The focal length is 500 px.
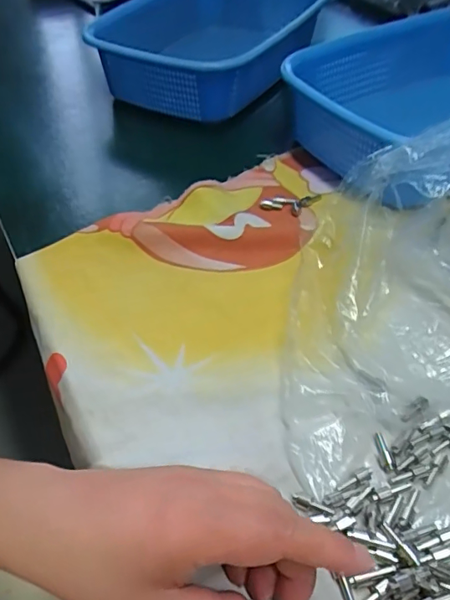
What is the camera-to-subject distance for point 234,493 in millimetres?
211

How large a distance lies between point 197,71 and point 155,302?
0.247 metres

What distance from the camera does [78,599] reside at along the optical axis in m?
0.200

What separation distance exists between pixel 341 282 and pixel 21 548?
0.802 ft

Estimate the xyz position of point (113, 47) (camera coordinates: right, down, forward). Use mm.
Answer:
(-120, -268, 528)

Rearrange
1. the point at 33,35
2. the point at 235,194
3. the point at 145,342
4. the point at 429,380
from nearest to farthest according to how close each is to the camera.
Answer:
1. the point at 429,380
2. the point at 145,342
3. the point at 235,194
4. the point at 33,35

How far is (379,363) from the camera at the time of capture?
1.053ft

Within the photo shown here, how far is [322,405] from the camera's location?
0.298 m

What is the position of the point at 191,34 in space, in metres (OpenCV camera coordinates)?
(-0.044, -0.343, 0.651)

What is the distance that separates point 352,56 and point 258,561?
480mm

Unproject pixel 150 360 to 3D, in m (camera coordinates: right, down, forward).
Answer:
(-0.050, 0.041, 0.326)

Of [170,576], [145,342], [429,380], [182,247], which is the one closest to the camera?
[170,576]

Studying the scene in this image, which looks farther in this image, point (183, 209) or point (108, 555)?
point (183, 209)

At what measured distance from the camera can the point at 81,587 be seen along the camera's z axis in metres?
0.199

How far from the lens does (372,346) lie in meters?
0.330

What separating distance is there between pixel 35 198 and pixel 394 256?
318 millimetres

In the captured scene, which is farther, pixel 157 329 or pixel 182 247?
pixel 182 247

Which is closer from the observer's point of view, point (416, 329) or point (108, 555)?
point (108, 555)

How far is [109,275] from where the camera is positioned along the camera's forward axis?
38.7 centimetres

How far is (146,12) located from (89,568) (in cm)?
61.0

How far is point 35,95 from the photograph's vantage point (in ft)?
2.042

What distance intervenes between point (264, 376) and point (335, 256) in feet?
0.343

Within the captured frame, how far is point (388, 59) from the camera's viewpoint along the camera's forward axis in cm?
53.2
